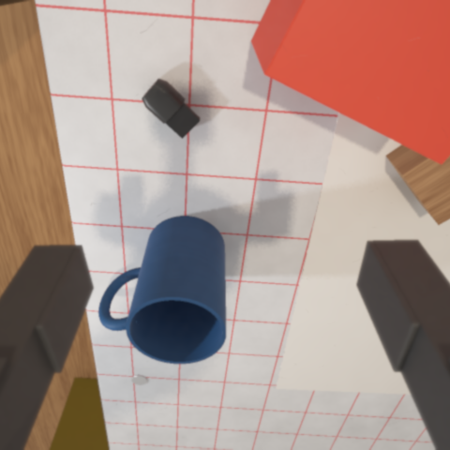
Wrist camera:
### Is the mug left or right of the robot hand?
Confirmed: left.

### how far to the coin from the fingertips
43.8 centimetres from the fingertips.

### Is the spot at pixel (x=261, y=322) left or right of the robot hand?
Right, I think.

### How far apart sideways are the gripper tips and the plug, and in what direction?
From here, 3.6 centimetres to the left.

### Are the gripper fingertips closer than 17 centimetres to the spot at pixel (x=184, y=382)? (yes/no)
no

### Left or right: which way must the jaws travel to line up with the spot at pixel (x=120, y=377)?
Left.

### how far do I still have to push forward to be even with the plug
19.2 centimetres more.

